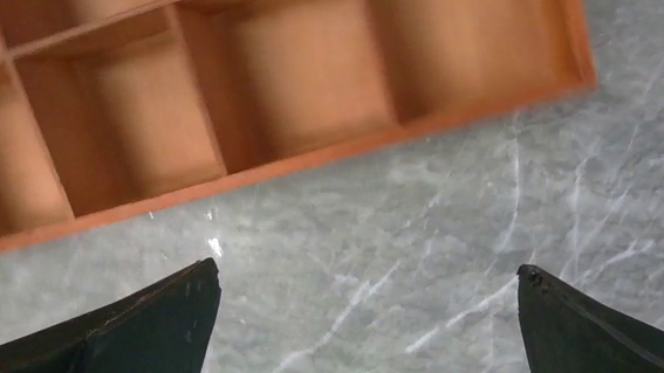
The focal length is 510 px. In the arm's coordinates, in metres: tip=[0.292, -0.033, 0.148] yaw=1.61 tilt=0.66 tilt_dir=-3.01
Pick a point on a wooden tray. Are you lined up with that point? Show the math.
Wooden tray: pixel (124, 73)
Going straight down, the gripper lands at: (394, 192)
Error right in the picture ≈ -0.150 m
Error up in the picture ≈ 0.067 m
Picture right, in the arm's axes = (cos(yaw), sin(yaw)) = (cos(1.61), sin(1.61)) = (-0.039, 0.999)
Picture up, in the arm's axes = (-sin(yaw), cos(yaw)) = (-0.999, -0.039)
Move = error right × picture right + error up × picture up = -0.150 × (-0.039, 0.999) + 0.067 × (-0.999, -0.039) = (-0.061, -0.152) m
Goal = tip + move = (0.292, -0.033) + (-0.061, -0.152) = (0.231, -0.185) m
Length of the move = √((-0.061)² + (-0.152)²) = 0.164 m
Lined up (within 0.02 m)? 0.164 ≥ 0.02, so no
